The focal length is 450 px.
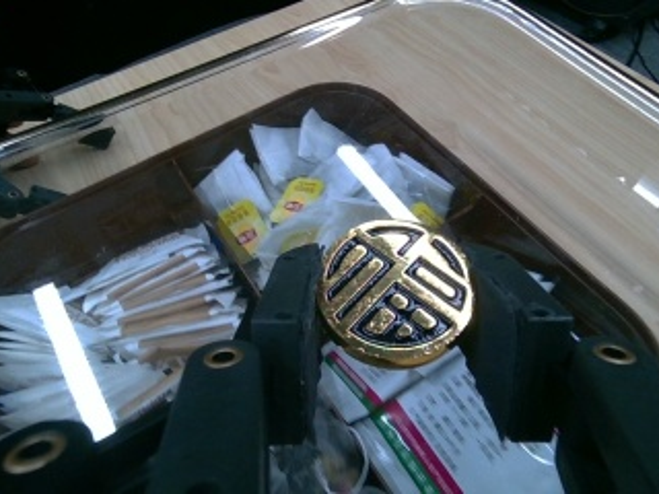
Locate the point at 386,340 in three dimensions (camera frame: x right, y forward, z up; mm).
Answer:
(11, 87, -18)

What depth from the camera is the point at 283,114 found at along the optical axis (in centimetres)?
28.2

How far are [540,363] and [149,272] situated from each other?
21.5 cm

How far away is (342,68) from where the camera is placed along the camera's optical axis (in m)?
0.394

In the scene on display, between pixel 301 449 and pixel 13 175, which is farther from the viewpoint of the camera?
pixel 13 175

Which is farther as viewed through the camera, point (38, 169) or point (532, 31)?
point (532, 31)

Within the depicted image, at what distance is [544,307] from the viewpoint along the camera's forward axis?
71mm

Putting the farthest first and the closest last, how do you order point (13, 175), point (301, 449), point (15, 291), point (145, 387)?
point (13, 175), point (15, 291), point (145, 387), point (301, 449)

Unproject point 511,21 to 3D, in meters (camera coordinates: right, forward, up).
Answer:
(0.175, 0.419, 0.217)

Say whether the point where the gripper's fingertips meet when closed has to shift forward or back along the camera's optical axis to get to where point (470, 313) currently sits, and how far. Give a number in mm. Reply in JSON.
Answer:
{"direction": "back", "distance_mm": 24}

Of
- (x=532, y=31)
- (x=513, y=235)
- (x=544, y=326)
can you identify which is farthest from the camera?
(x=532, y=31)

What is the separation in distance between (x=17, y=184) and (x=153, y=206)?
0.141 m

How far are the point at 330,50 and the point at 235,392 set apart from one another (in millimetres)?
404

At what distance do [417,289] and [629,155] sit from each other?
0.312 metres

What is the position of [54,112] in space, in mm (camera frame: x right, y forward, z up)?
(-204, 342, 101)

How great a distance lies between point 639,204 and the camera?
292 mm

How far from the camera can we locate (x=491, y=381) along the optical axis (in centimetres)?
8.0

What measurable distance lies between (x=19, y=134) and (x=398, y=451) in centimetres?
32.9

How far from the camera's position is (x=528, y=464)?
168mm

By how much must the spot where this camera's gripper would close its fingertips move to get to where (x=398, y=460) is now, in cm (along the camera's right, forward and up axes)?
(1.3, 6.5, -7.9)

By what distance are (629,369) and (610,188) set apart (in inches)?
11.51

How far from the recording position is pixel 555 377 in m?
0.070

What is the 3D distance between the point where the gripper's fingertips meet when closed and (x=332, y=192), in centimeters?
13.8

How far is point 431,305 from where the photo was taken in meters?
0.090

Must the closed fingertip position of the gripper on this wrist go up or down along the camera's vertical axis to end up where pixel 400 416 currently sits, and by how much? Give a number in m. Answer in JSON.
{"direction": "down", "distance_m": 0.064}

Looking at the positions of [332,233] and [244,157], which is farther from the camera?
[244,157]

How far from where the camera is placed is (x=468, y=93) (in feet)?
1.198
